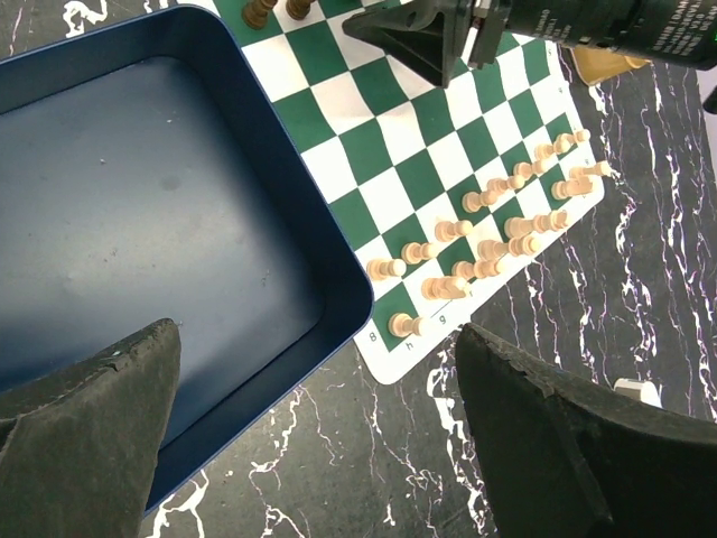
Q1. How much distance separates the camera from the spot at pixel (494, 52)? Answer in m.
A1. approximately 0.28 m

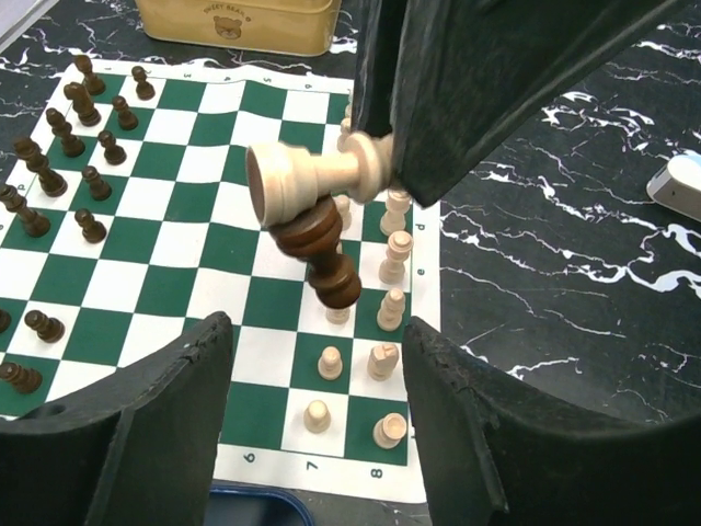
Q2. How much distance separates the camera from the spot at pixel (698, 259)? Answer in m.
A2. approximately 0.36 m

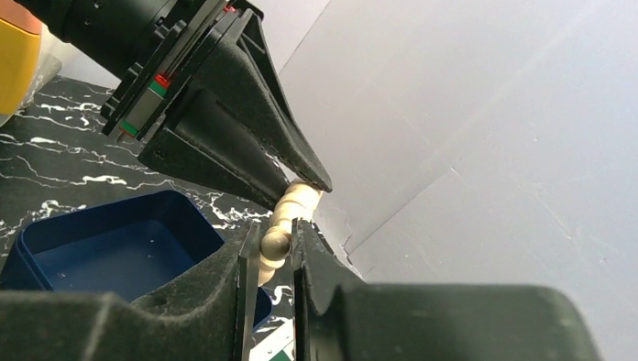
Q3. How much distance separates the camera from the spot at pixel (328, 13)? Answer in m.
A3. approximately 0.78 m

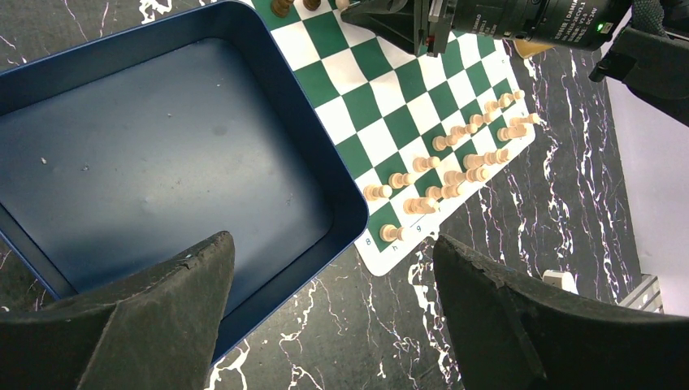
Q4. How much distance separates the camera from the spot at pixel (174, 359)? Answer in m.
A4. approximately 0.09 m

